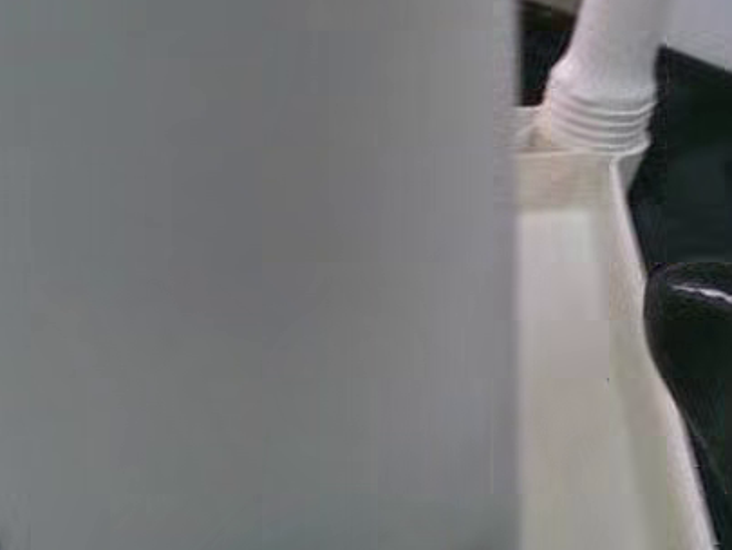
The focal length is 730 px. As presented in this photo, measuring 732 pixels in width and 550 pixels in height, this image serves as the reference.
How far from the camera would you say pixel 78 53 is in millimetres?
44

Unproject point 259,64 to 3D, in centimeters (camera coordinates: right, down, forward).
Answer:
(-0.7, -1.3, 4.5)

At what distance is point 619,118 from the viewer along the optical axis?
0.368 meters

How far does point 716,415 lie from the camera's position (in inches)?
3.17

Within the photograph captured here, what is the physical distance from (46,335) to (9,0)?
0.075 feet

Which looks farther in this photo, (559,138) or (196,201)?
(559,138)

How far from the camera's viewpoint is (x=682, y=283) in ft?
0.298

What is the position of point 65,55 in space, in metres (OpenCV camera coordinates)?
(-0.018, -0.013, 0.044)

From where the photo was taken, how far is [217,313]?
52 mm

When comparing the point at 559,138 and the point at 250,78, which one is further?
the point at 559,138

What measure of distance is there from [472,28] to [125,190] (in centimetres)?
2.6

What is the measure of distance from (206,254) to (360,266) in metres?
0.011

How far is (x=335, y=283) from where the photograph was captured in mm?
53

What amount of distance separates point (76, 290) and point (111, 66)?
16 millimetres

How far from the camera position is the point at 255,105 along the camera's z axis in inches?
1.83

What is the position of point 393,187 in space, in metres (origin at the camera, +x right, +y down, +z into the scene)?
(0.002, -0.006, 0.052)

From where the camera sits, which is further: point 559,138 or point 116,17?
point 559,138

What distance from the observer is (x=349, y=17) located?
0.046 metres

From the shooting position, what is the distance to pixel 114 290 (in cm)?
5.1
